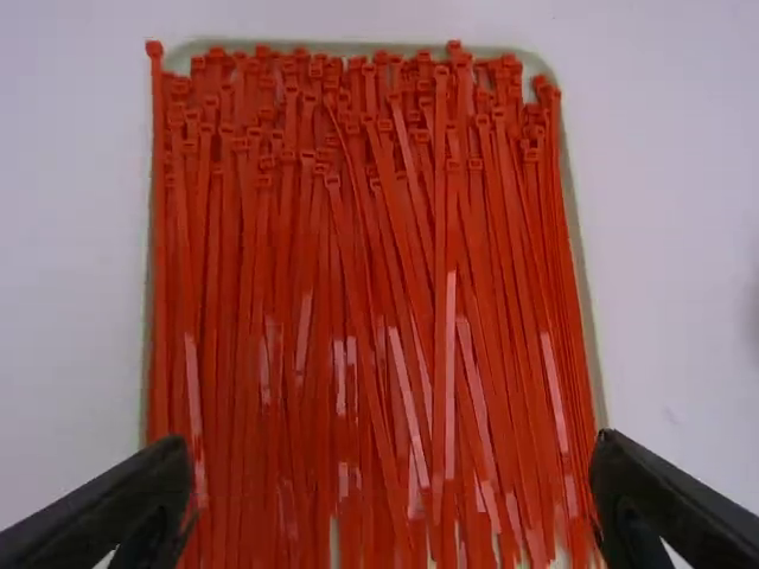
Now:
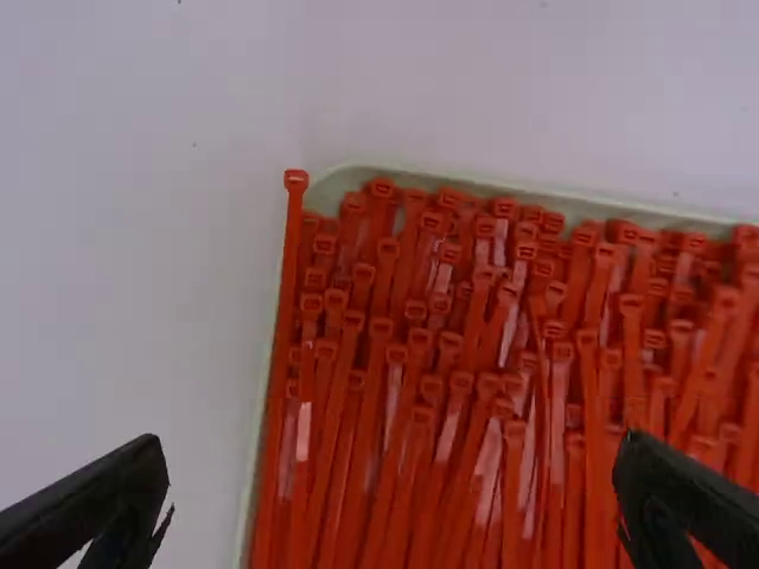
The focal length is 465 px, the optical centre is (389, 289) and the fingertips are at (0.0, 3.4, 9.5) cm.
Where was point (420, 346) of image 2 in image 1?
[255, 139]
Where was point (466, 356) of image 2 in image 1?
[288, 140]
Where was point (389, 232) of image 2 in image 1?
[225, 79]
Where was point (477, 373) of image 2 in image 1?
[297, 149]
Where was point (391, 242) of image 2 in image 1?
[228, 83]
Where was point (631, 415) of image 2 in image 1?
[408, 164]
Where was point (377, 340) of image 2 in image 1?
[225, 139]
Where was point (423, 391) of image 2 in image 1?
[262, 166]
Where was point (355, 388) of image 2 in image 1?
[216, 172]
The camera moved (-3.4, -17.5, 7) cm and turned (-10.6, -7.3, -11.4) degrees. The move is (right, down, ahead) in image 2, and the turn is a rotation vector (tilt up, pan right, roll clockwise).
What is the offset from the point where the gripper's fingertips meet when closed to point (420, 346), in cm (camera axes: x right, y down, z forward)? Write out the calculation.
Same point in image 1: (255, 139)
Lens distortion: small
Corrected for the turn = (255, 139) rotated by (10.6, 7.3, 11.4) degrees = (351, 23)
Parallax in y = 23 - 346 = -323 px
Pixels from centre = 23 - 289 = -266 px
Depth = (focal length * move down - pixels from centre * move ahead) / parallax = (465 * (-17.5) - (-266) * 7) / (-323) = (-8137.5 - (-1862)) / (-323) = -6275.5 / (-323) = 19.4 cm
Right of the camera = (x - centre x) * depth / focal length = (420 - 389) * 19.4 / 465 = 1.3 cm
Down from the camera = (y - centre y) * depth / focal length = (346 - 289) * 19.4 / 465 = 2.4 cm
Offset = (right, down, depth) - fingertips = (1.3, 2.4, 19.4) - (0.0, 3.4, 9.5) = (1.3, -1.0, 9.9) cm
Between the fingers? no
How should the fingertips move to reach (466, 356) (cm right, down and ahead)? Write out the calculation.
Same point in image 1: (288, 140)
Lens distortion: small
Corrected for the turn = (288, 140) rotated by (10.6, 7.3, 11.4) degrees = (385, 29)
Parallax in y = 29 - 356 = -327 px
Pixels from centre = 29 - 289 = -260 px
Depth = (focal length * move down - pixels from centre * move ahead) / parallax = (465 * (-17.5) - (-260) * 7) / (-327) = (-8137.5 - (-1820)) / (-327) = -6317.5 / (-327) = 19.3 cm
Right of the camera = (x - centre x) * depth / focal length = (466 - 389) * 19.3 / 465 = 3.2 cm
Down from the camera = (y - centre y) * depth / focal length = (356 - 289) * 19.3 / 465 = 2.8 cm
Offset = (right, down, depth) - fingertips = (3.2, 2.8, 19.3) - (0.0, 3.4, 9.5) = (3.2, -0.6, 9.8) cm
Between the fingers? no
